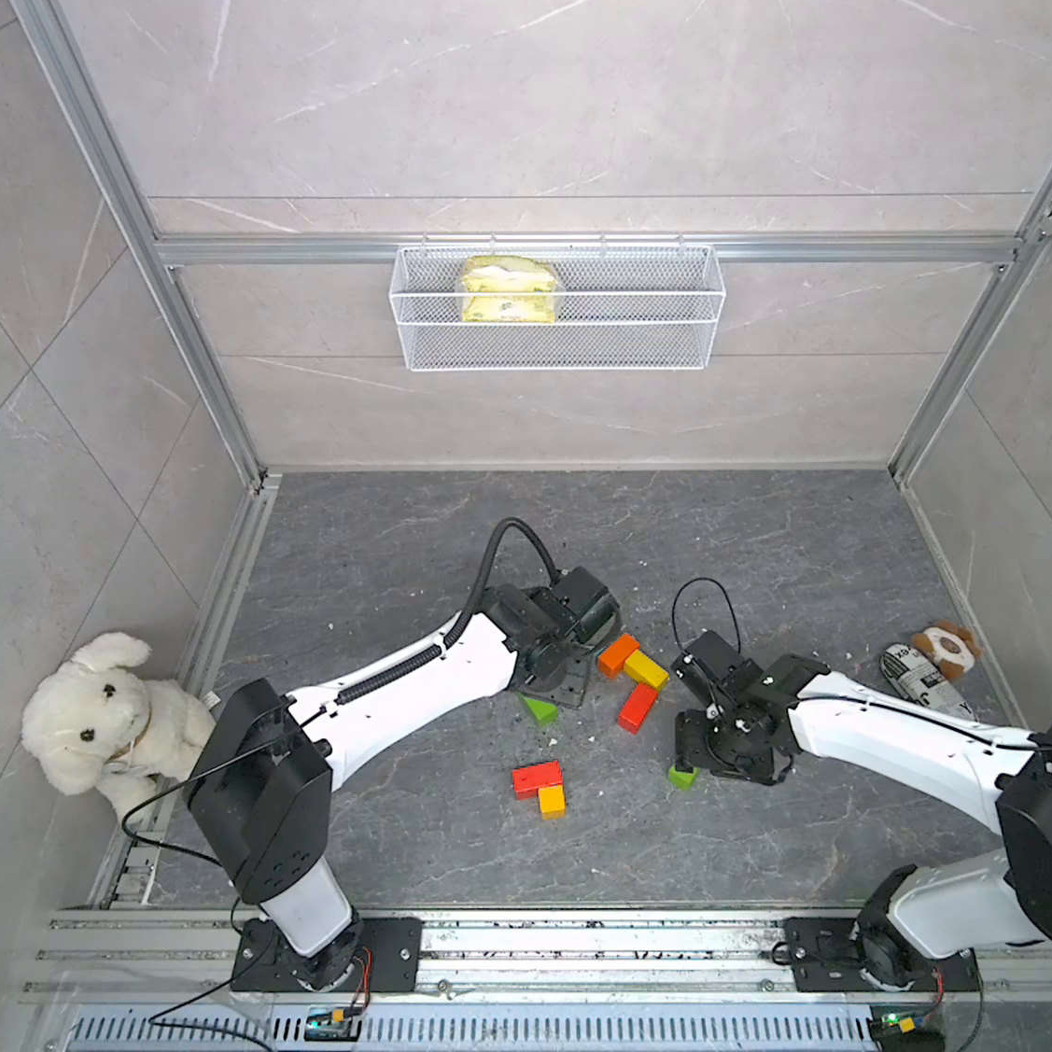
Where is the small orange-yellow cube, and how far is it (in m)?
(553, 802), 0.836 m
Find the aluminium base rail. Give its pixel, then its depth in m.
(120, 981), 0.736 m
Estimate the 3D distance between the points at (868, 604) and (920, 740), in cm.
58.3
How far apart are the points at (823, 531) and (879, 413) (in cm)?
23.8
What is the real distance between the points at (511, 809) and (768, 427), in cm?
77.4
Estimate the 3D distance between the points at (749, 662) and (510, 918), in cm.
40.8
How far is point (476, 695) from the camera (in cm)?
57.4
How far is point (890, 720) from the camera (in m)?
0.541
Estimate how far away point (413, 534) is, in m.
1.142
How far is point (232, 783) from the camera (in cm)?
47.4
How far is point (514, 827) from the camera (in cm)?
84.3
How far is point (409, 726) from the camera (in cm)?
51.4
